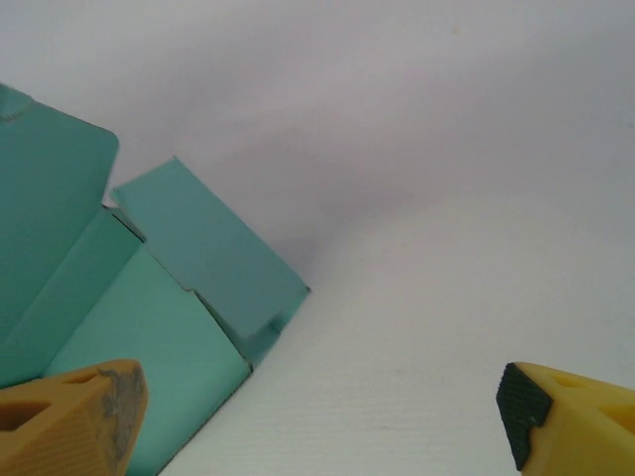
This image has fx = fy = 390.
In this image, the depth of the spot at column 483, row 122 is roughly 10.2 inches.
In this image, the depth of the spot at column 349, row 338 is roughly 10.1 inches.
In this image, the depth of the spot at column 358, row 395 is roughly 9.7 inches.
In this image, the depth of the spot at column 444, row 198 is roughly 10.1 inches.
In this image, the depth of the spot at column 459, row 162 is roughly 10.2 inches.
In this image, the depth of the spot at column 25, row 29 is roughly 17.5 inches.
